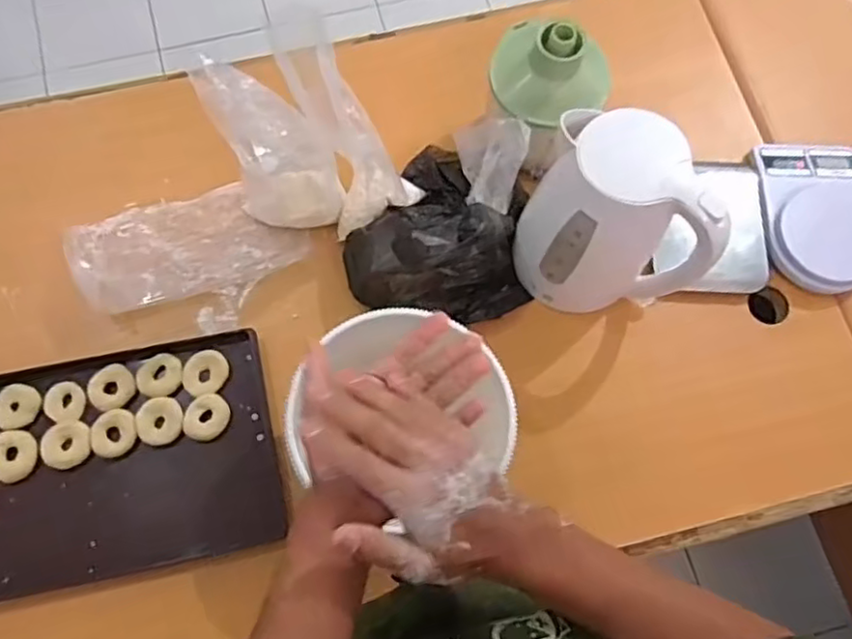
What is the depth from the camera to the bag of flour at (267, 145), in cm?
69.5
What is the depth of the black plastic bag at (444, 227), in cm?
77.2
